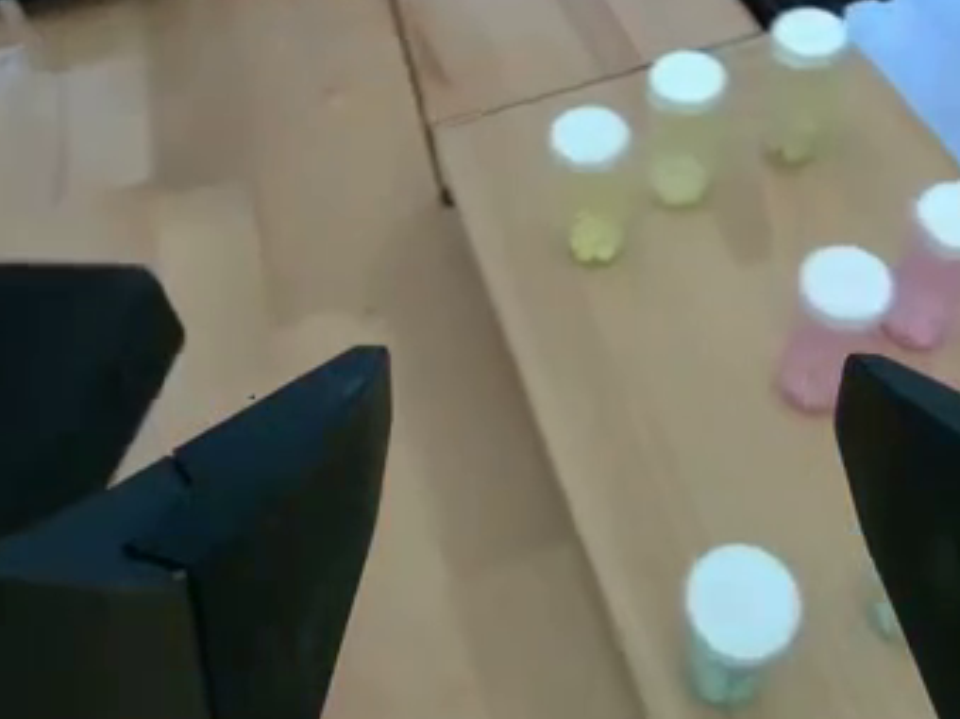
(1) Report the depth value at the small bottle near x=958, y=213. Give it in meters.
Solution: It's 0.277 m away.
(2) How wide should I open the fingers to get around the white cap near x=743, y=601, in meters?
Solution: I'd put it at 0.026 m.
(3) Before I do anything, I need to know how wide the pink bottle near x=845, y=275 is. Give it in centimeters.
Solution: Looks like 2.3 cm.
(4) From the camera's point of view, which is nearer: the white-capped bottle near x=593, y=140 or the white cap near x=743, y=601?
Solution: The white cap is closest.
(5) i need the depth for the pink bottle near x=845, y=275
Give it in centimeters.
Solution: Approximately 26.6 cm.
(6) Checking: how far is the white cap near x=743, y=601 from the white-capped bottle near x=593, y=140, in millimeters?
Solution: About 155 mm apart.
